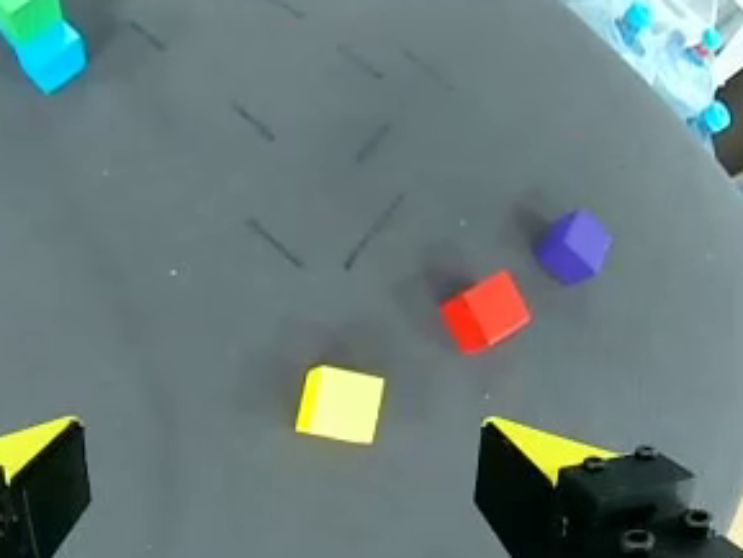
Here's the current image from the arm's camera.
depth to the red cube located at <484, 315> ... 258 millimeters
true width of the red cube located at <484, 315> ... 44 millimeters
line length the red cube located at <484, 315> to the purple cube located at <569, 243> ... 75 millimeters
